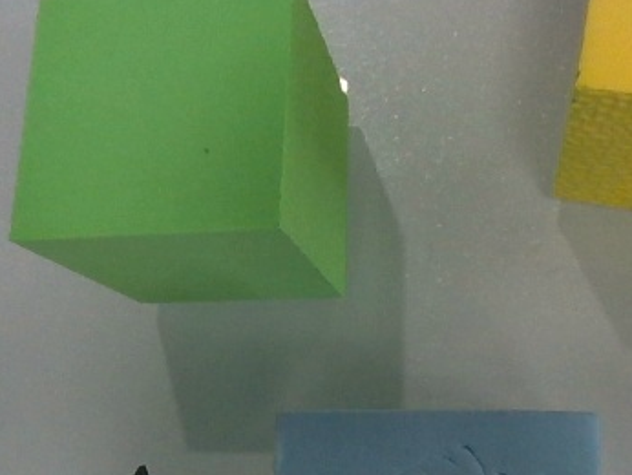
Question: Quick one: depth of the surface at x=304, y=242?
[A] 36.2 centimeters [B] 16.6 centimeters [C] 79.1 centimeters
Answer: B

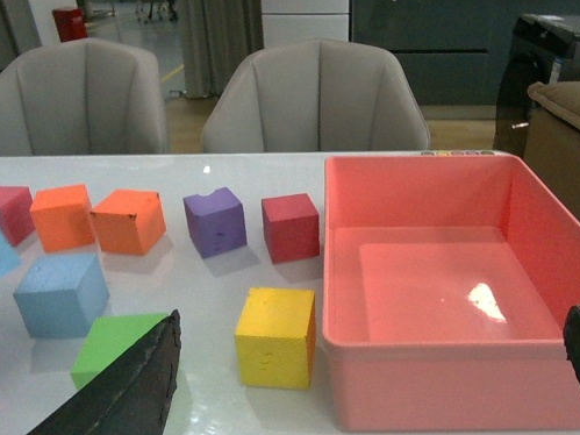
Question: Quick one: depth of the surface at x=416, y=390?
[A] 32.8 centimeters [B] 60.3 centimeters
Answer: A

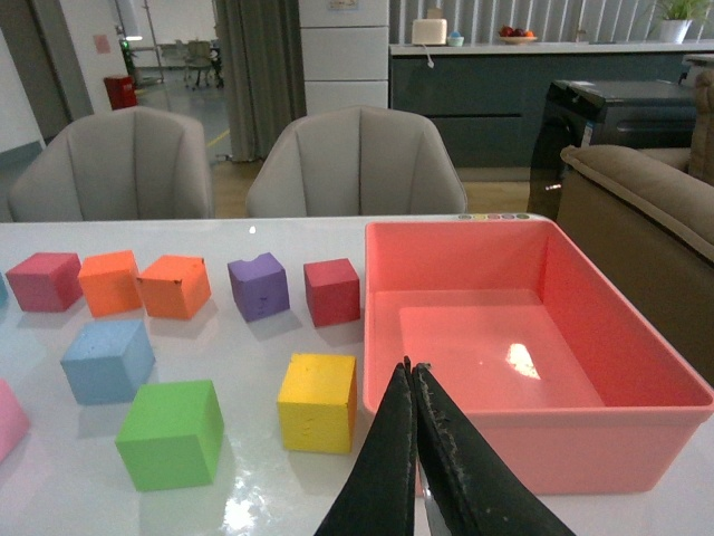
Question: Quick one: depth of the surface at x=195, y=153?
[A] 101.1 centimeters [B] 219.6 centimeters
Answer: A

